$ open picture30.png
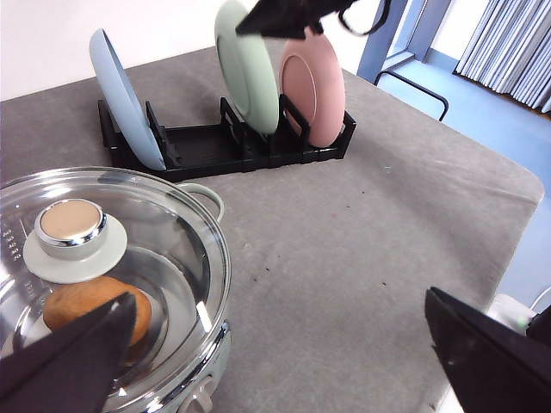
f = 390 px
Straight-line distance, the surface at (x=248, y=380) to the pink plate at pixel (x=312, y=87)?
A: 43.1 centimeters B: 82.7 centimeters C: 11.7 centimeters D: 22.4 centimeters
A
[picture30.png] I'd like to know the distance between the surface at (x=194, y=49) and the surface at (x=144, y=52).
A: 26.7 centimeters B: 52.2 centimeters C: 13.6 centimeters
C
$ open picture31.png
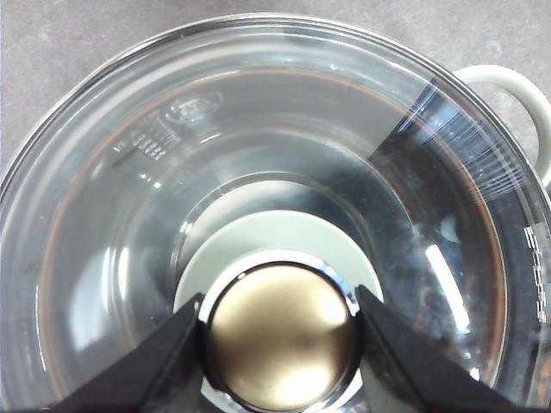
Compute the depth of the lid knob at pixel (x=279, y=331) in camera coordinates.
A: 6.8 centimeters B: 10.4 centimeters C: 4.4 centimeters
B
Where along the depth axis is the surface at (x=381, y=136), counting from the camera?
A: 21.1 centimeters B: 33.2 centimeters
A
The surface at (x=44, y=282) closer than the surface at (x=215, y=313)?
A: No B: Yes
A
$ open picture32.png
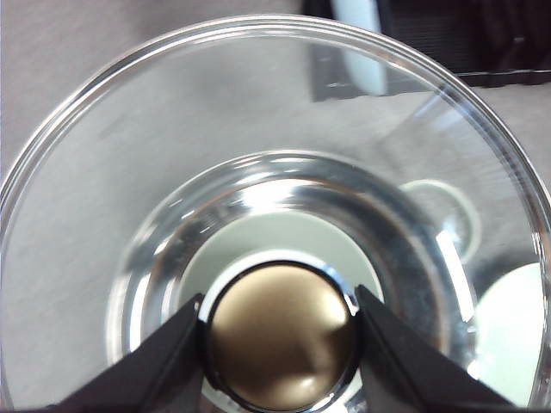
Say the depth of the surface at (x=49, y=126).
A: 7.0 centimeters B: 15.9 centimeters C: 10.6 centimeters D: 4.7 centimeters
B
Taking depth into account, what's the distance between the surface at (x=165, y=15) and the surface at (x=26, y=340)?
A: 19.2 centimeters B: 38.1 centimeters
B
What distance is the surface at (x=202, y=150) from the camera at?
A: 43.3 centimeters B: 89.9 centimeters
A
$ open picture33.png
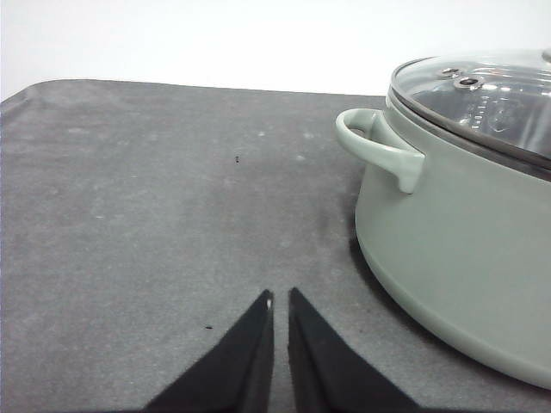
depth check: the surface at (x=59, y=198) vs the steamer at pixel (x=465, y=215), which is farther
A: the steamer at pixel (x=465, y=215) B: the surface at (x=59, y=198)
B
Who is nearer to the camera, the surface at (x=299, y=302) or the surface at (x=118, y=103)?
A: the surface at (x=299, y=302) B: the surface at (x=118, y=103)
A
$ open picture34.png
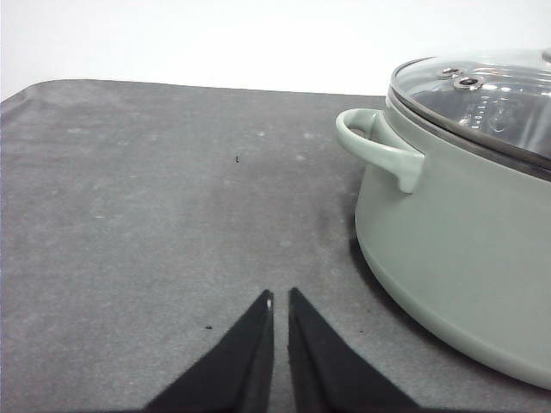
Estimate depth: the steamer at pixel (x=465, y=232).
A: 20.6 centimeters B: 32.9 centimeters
A
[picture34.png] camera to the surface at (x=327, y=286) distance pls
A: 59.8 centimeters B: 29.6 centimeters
B
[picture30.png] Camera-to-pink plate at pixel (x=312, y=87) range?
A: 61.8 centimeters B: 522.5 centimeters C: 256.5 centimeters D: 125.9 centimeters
A
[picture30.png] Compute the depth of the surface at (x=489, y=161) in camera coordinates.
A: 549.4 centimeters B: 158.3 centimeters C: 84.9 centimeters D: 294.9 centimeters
C
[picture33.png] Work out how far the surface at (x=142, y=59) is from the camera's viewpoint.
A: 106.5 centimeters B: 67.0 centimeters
B
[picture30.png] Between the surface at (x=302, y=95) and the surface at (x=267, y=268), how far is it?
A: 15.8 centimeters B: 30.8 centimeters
B
